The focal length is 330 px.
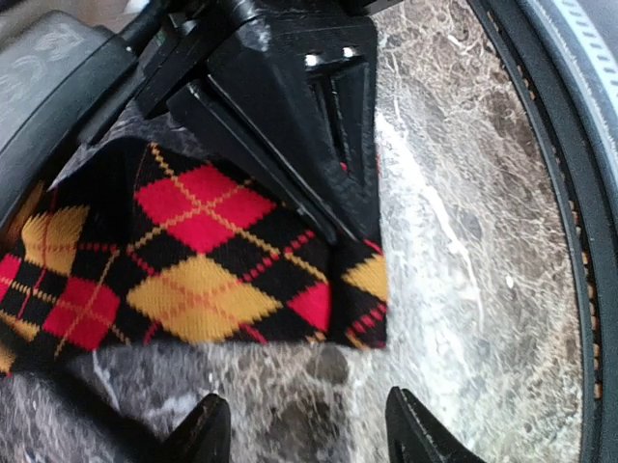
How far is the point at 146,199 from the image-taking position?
0.431 ft

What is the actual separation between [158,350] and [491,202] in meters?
0.162

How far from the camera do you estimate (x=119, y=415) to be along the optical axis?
0.400 feet

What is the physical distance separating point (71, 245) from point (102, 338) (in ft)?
0.151

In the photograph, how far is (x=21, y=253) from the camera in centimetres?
13.3

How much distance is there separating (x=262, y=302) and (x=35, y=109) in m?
0.101

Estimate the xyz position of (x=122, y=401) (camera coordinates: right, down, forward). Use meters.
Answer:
(-0.082, 0.077, 0.123)

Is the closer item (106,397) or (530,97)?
(106,397)

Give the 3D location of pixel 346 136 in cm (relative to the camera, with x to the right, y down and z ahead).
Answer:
(1.6, -3.5, 11.5)

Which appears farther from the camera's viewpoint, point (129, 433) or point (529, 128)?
point (529, 128)

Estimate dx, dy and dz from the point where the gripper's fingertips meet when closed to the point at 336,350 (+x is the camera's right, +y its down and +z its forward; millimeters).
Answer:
(12, -7, 34)

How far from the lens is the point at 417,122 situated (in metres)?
0.142

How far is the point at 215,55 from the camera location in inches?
3.00

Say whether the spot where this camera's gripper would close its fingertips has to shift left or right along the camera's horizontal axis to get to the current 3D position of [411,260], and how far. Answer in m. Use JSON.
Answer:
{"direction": "right", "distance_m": 0.043}

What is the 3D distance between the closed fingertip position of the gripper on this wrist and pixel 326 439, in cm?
4.2

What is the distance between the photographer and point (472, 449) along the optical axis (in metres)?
0.115

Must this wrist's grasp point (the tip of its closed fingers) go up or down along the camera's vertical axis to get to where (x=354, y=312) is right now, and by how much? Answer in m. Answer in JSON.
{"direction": "up", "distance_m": 0.027}

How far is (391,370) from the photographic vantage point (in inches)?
4.87

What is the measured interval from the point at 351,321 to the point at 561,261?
0.114 meters

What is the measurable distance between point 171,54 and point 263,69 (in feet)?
0.113

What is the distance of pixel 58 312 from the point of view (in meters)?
0.128

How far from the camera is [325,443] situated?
119mm

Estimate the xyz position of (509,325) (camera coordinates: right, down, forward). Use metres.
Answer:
(0.093, 0.041, 0.124)

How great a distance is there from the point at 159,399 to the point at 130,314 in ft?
0.130
